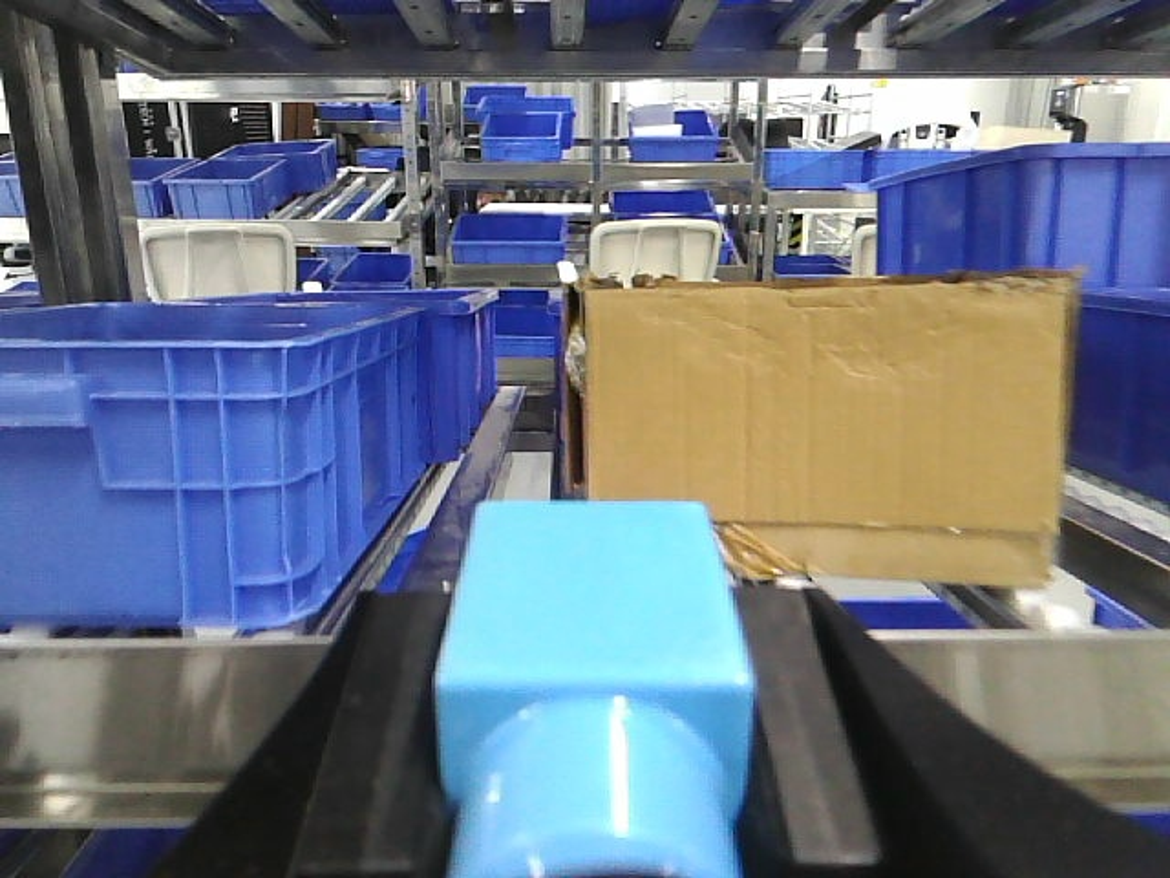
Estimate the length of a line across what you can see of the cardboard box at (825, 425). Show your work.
Real span ≈ 30.3 cm
Edge pixels: (565, 421), (1066, 430)
Span in pixels = √((1066 - 565)² + (430 - 421)²) = 501 px
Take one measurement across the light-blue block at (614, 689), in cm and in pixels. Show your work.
Real span ≈ 3.0 cm
Edge pixels: (437, 689), (754, 689)
Span in pixels = 754 - 437 = 317 px
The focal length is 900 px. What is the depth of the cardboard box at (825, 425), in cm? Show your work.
Depth = focal length × real span / span in pixels = 900 × 30.3 / 501 = 54.4 cm
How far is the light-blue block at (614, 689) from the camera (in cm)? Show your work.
Depth = focal length × real span / span in pixels = 900 × 3.0 / 317 = 8.5 cm
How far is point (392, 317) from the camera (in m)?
0.678
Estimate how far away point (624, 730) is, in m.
0.082
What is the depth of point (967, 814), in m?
0.069
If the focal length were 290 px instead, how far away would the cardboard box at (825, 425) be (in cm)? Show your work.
Depth = focal length × real span / span in pixels = 290 × 30.3 / 501 = 17.5 cm
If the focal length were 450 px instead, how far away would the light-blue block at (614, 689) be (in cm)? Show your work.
Depth = focal length × real span / span in pixels = 450 × 3.0 / 317 = 4.3 cm
